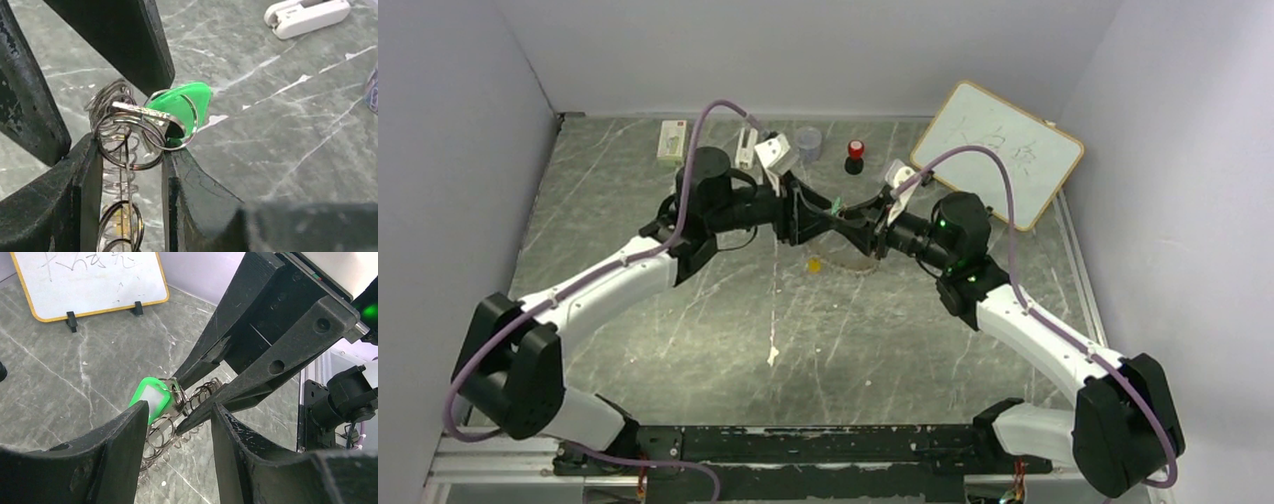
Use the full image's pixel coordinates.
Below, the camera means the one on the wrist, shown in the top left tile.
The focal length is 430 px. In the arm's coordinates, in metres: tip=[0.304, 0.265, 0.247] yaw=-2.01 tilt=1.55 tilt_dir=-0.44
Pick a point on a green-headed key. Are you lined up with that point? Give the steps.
Green-headed key: pixel (178, 104)
Where the gripper would land if lowered vertically: (141, 140)
Offset right in the image ~ 0.010 m
Offset up in the image ~ -0.001 m
Image right, in the arm's axes = (cos(yaw), sin(yaw)) = (cos(-2.01), sin(-2.01)) = (-0.425, -0.905)
Image up, in the arm's axes = (-sin(yaw), cos(yaw)) = (0.905, -0.425)
Move = offset right * image right + offset up * image up = 0.010 * (-0.425, -0.905) + (-0.001) * (0.905, -0.425) = (-0.005, -0.009) m
New position = tip + move = (0.304, 0.265) + (-0.005, -0.009) = (0.299, 0.256) m
Length of the move = sqrt((-0.005)**2 + (-0.009)**2) = 0.010 m
Lined up (within 0.02 m)? 0.010 < 0.02, so yes
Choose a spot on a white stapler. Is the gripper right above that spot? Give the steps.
White stapler: pixel (308, 13)
Where the gripper would land if lowered vertically: (141, 140)
Offset right in the image ~ 0.197 m
Offset up in the image ~ 0.310 m
Image right, in the arm's axes = (cos(yaw), sin(yaw)) = (cos(-2.01), sin(-2.01)) = (-0.425, -0.905)
Image up, in the arm's axes = (-sin(yaw), cos(yaw)) = (0.905, -0.425)
Move = offset right * image right + offset up * image up = 0.197 * (-0.425, -0.905) + 0.310 * (0.905, -0.425) = (0.197, -0.310) m
New position = tip + move = (0.304, 0.265) + (0.197, -0.310) = (0.501, -0.045) m
Length of the move = sqrt(0.197**2 + (-0.310)**2) = 0.367 m
Lined up (within 0.02 m)? 0.367 >= 0.02, so no
